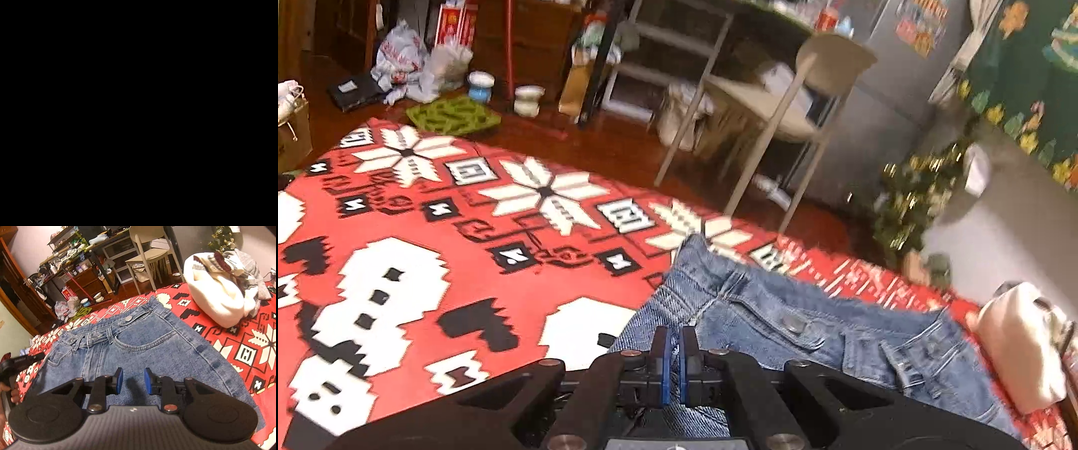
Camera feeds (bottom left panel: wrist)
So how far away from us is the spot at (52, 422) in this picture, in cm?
About 3.8 cm.

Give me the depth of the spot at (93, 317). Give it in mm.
396 mm from the camera.

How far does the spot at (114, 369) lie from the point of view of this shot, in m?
0.211 m or so.

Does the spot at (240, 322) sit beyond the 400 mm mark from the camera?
No

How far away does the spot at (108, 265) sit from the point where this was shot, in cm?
It's 155.0 cm away.

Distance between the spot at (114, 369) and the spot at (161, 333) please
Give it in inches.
Around 4.1 in.

